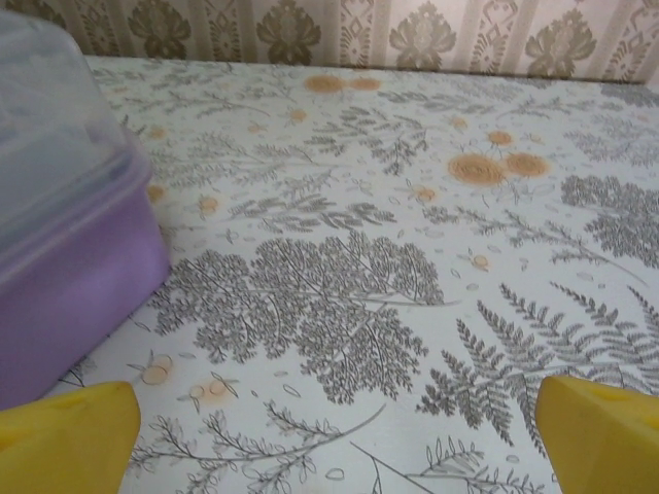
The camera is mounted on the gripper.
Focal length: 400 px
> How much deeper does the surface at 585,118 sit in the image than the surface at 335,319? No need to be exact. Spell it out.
Six inches.
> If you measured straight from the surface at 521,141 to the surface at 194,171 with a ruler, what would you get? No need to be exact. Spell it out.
Ten inches.
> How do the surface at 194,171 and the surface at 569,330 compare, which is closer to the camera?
The surface at 569,330.
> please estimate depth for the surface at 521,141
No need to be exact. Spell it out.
Thirteen inches.
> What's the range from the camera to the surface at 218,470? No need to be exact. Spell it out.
Six inches.
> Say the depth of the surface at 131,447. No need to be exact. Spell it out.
Four inches.
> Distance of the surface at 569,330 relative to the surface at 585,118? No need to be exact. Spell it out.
Ten inches.
